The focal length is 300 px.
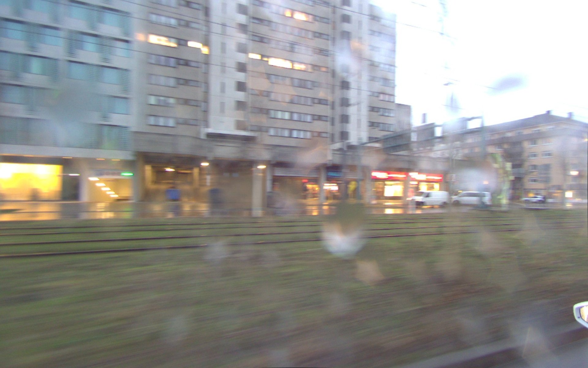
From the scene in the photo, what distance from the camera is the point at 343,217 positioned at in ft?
45.0

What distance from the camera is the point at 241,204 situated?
2929cm

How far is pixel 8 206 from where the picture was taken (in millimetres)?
22424

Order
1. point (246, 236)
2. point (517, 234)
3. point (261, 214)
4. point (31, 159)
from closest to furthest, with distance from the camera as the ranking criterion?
point (246, 236)
point (517, 234)
point (261, 214)
point (31, 159)

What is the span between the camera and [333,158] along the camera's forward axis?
38.6m

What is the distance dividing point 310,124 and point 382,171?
66.1 feet

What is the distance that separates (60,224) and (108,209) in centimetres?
2576

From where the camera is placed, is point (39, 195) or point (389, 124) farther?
point (389, 124)

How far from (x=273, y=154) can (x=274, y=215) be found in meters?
21.0

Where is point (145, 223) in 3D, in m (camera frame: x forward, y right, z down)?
(10.26, -5.13, 1.22)

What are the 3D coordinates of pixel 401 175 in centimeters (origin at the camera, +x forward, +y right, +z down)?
(4478, 1555, -155)

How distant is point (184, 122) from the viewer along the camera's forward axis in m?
43.9

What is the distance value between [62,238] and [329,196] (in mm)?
33948

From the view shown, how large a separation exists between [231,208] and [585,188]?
274 ft

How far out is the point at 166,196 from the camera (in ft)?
111

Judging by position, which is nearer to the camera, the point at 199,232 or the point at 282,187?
the point at 199,232

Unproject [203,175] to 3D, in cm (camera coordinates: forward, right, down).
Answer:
(3920, -1208, -136)

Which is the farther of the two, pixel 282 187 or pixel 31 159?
pixel 282 187

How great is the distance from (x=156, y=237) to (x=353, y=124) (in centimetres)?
4815

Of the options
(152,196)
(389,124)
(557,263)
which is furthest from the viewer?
(389,124)

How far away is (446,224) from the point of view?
4.55 meters

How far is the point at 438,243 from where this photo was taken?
7834mm

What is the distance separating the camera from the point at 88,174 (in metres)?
31.5
